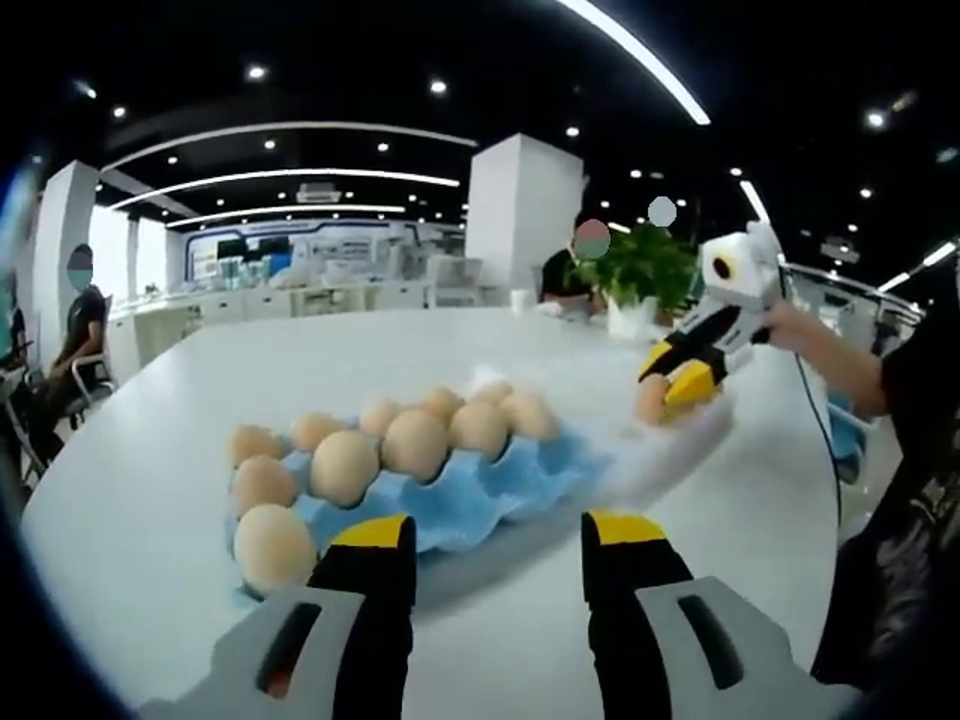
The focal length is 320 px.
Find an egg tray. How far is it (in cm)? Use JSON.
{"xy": [477, 494], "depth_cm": 16.9}
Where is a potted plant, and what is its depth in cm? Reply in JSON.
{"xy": [645, 276], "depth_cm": 71.6}
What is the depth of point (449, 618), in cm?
11.6
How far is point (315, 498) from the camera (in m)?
0.136
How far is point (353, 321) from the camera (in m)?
0.817
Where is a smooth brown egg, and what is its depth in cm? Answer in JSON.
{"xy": [414, 446], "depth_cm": 17.6}
